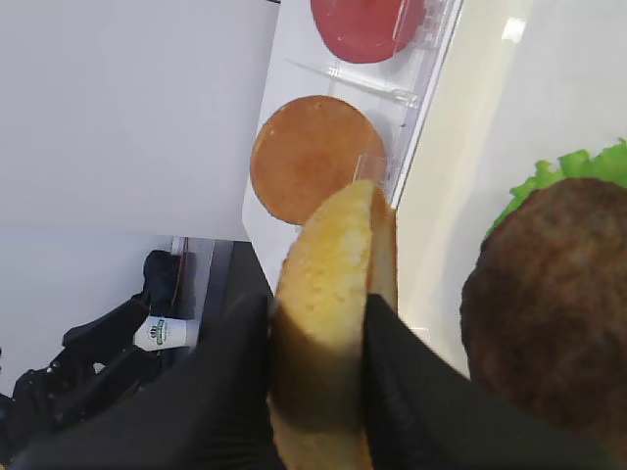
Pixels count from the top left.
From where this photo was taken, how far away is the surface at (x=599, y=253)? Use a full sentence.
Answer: The distance between the lens and the surface at (x=599, y=253) is 144 mm.
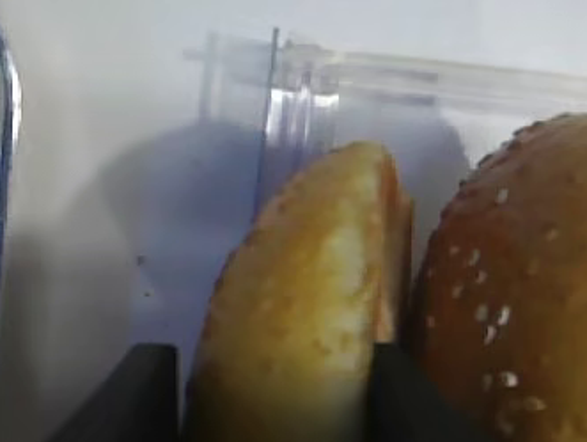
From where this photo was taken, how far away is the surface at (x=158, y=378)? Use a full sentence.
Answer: The distance between the lens and the surface at (x=158, y=378) is 105 mm.
